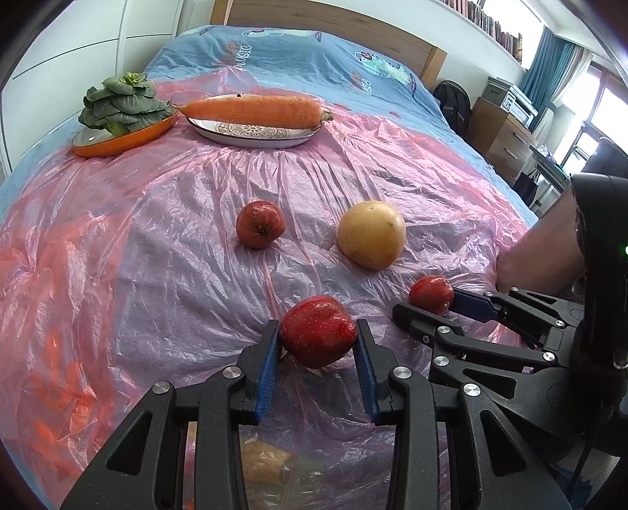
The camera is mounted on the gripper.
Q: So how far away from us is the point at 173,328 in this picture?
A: ~10.6 cm
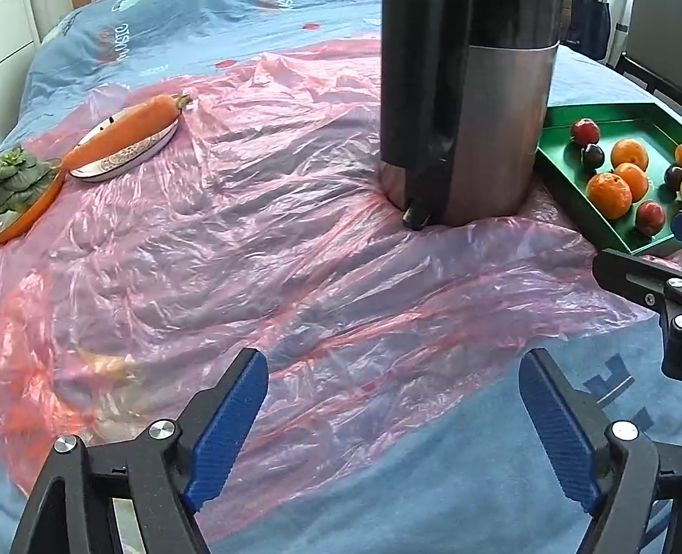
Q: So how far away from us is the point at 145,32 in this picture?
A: ~83.7 cm
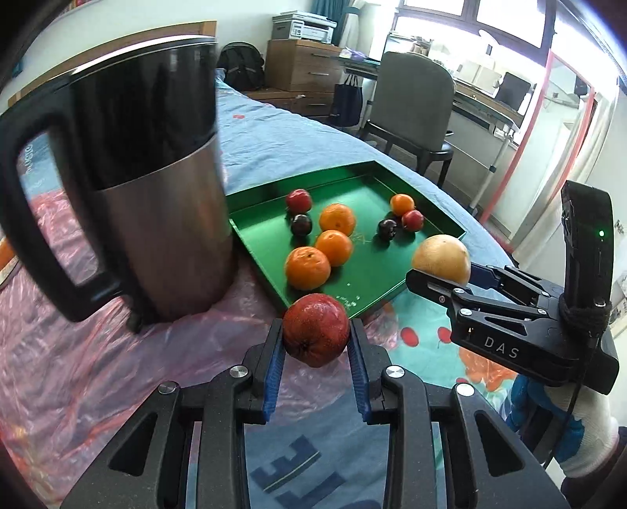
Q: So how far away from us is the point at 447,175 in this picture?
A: ~149.2 cm
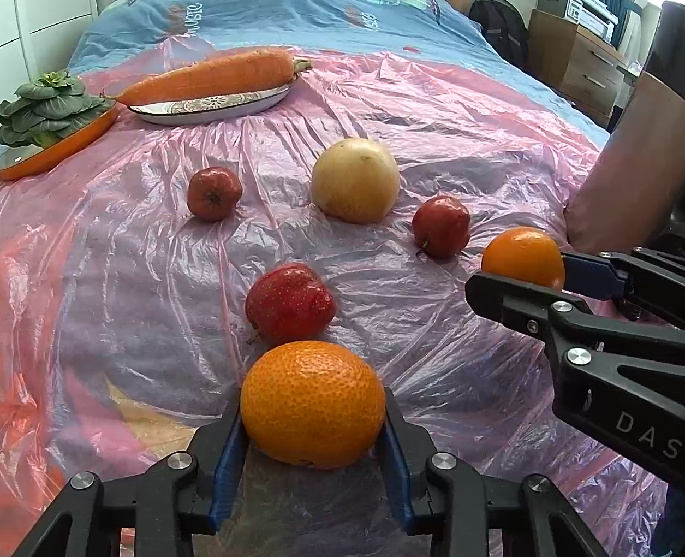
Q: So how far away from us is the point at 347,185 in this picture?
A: ~17.6 cm
